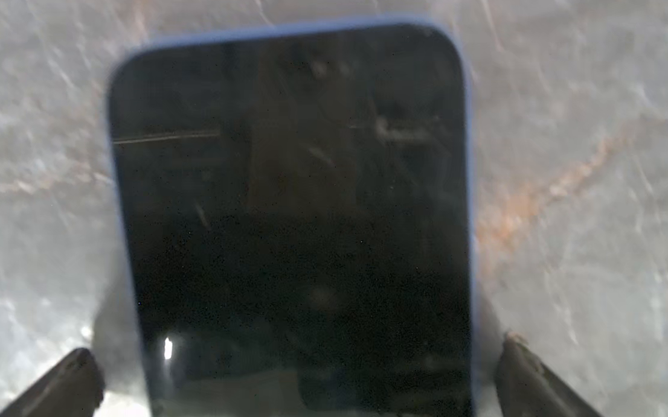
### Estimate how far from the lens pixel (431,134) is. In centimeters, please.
8 cm.

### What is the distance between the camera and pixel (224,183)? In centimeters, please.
8 cm.

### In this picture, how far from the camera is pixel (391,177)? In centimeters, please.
8 cm.

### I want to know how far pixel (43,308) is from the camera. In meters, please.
0.09 m.

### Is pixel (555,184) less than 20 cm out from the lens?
Yes.

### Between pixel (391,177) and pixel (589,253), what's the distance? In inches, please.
2 in.

